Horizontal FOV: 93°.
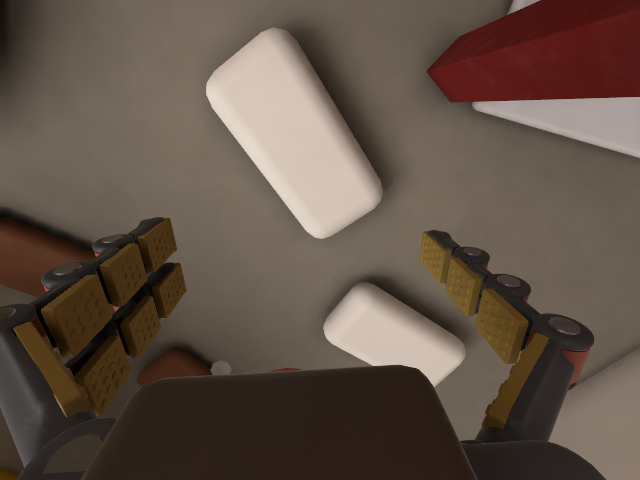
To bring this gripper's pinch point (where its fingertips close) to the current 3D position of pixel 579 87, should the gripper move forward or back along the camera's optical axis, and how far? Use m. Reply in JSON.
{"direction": "forward", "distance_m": 0.049}

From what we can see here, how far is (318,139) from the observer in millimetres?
377

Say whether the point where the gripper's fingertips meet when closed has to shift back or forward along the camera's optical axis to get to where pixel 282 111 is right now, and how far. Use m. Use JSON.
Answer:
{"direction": "forward", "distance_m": 0.193}

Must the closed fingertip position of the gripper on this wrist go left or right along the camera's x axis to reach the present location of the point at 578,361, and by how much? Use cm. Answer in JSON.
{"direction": "right", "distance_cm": 8.5}

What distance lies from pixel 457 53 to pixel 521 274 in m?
0.396

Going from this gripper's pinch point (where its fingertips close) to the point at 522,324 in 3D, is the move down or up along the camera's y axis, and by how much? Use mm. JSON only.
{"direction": "down", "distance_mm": 21}

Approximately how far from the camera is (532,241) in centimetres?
52.0

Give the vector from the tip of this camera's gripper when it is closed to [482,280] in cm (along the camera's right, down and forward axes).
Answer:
(7.5, 1.1, -4.6)

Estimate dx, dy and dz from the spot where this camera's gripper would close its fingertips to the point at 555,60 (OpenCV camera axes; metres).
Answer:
(0.176, -0.133, 0.047)

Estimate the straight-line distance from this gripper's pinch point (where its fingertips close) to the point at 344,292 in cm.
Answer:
38.5

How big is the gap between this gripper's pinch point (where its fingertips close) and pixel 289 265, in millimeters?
348

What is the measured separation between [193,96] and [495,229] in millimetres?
501

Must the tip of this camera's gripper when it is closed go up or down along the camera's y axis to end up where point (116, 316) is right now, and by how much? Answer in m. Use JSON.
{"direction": "down", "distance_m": 0.026}

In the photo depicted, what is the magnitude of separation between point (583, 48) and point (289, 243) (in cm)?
39.3

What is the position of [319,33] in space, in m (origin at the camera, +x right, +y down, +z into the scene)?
(-0.001, -0.259, 0.383)

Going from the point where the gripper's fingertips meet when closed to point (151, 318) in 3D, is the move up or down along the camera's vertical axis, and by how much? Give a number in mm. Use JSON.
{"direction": "down", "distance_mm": 29}

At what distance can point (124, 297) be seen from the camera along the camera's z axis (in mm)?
116

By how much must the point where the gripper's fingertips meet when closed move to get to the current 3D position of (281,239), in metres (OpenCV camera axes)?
(-0.052, -0.006, 0.324)

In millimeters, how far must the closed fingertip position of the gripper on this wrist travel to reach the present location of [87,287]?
96

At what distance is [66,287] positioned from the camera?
0.095 metres
